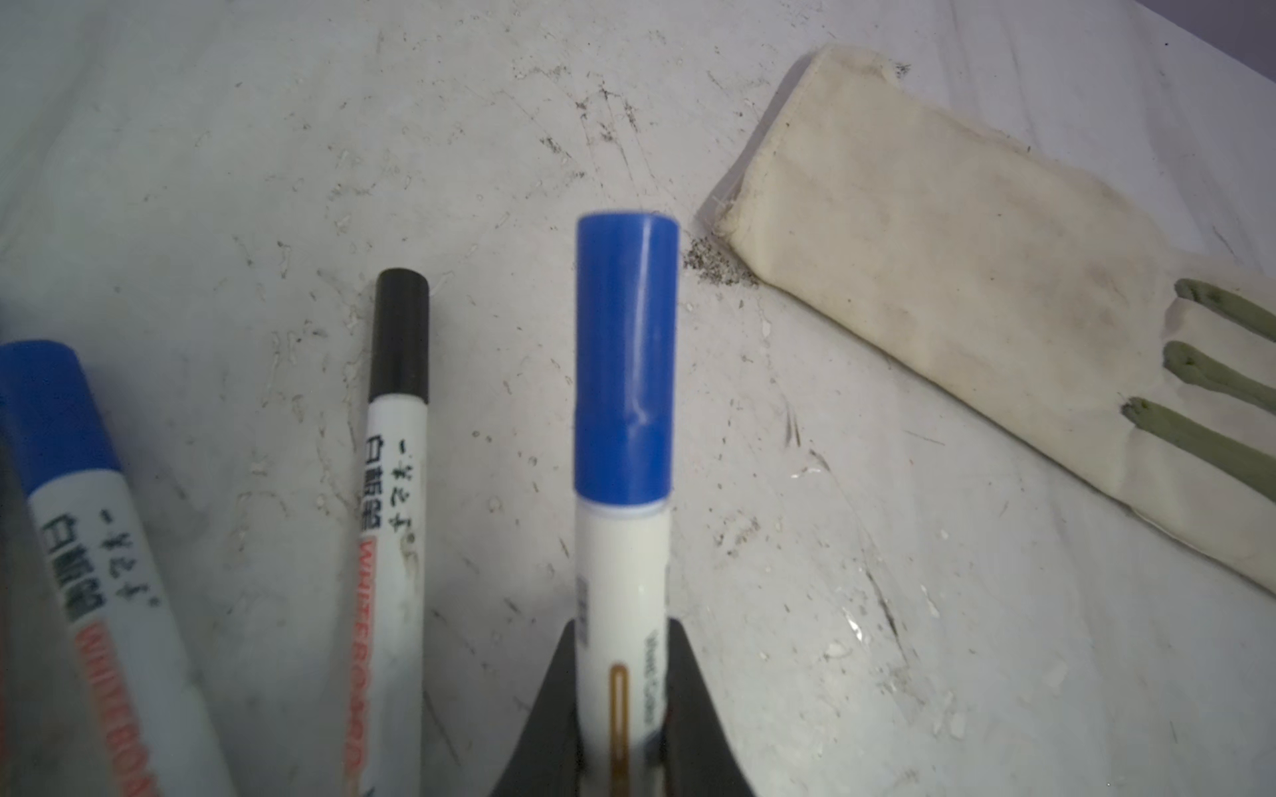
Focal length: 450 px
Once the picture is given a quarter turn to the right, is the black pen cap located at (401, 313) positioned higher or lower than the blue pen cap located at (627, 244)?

higher

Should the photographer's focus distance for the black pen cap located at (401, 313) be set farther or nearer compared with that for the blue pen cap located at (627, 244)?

farther

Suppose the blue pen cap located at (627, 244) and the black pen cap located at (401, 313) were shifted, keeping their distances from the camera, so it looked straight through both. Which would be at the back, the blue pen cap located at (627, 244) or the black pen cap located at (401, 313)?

the black pen cap

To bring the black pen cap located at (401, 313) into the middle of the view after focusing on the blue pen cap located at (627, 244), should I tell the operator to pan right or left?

left

